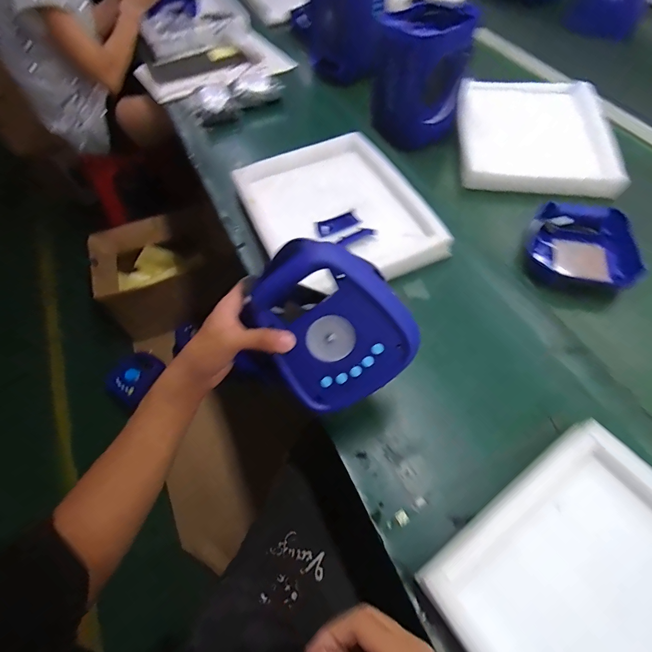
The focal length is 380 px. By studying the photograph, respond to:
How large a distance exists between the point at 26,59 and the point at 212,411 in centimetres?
128.4

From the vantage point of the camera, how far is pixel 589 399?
21.21 inches

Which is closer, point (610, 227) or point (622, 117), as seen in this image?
point (610, 227)

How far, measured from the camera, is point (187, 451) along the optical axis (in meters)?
0.887

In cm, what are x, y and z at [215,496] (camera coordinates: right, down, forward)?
(-26.3, 40.6, 89.7)

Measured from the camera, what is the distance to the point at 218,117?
90.7cm

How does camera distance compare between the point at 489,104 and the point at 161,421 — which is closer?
the point at 161,421

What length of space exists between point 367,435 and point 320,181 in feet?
1.612

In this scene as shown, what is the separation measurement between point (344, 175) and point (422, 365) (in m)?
0.410

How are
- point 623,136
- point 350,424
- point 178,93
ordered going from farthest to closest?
point 178,93
point 623,136
point 350,424

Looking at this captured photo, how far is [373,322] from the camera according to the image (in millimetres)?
414

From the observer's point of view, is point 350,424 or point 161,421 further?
point 350,424

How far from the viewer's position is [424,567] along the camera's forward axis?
420 millimetres

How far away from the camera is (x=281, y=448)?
3.011 feet

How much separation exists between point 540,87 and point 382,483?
37.98 inches

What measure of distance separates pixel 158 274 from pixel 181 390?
3.844 feet

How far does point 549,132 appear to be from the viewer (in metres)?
0.827

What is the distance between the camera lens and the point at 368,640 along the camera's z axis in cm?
29.8

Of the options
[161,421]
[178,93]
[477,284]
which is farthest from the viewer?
[178,93]

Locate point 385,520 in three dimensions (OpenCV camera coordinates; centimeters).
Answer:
(7.1, 23.3, 45.0)

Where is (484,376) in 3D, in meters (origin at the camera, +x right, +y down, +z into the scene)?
(0.234, 0.074, 0.556)

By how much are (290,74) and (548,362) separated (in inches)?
38.82

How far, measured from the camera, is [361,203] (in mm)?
736
